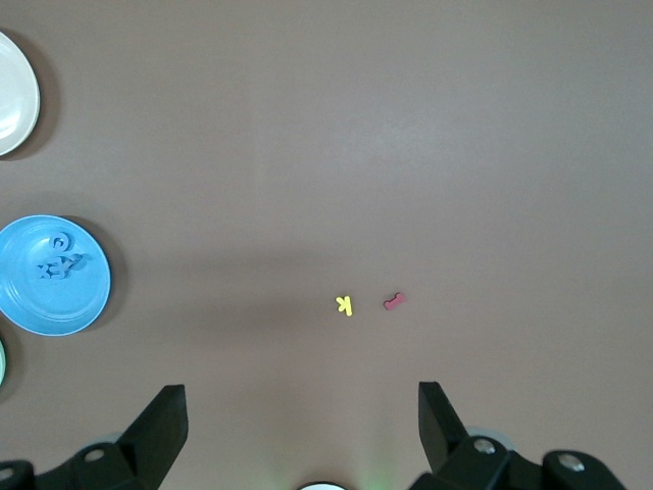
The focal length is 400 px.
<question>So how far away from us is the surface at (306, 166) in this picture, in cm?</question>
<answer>62.2 cm</answer>
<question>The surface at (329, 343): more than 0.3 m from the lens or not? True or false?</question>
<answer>true</answer>
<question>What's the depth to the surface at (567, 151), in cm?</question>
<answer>61.5 cm</answer>
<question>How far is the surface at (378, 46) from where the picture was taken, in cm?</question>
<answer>59.4 cm</answer>
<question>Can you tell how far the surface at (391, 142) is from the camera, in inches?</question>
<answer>24.2 in</answer>
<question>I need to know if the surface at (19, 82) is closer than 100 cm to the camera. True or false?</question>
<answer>true</answer>
